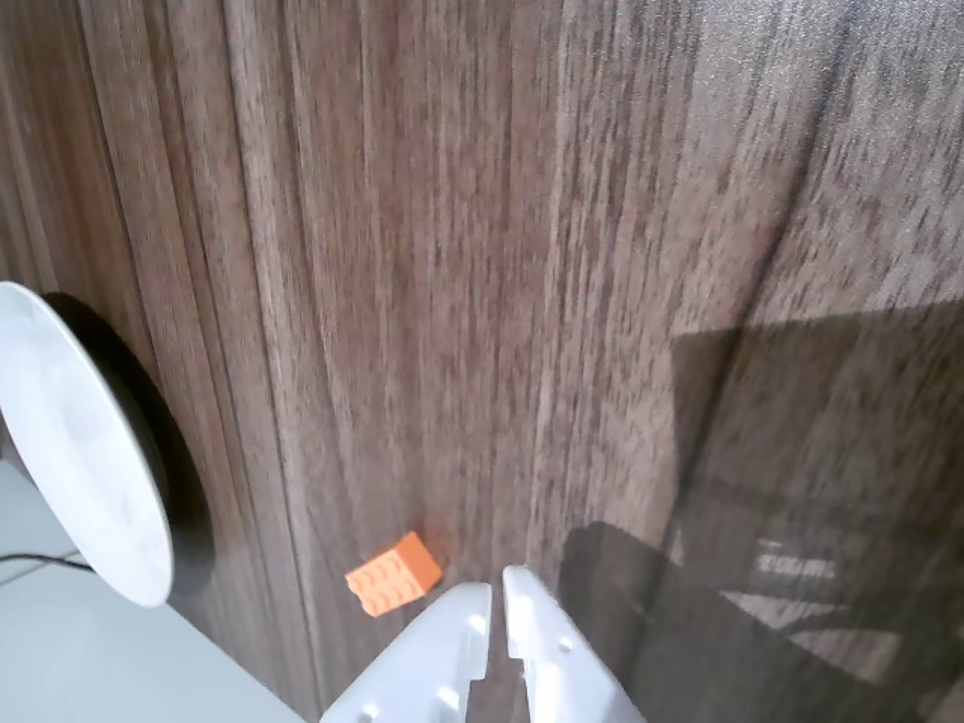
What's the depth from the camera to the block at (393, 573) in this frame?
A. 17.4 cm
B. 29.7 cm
A. 17.4 cm
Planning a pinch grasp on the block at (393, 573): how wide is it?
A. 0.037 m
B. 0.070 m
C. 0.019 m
C. 0.019 m
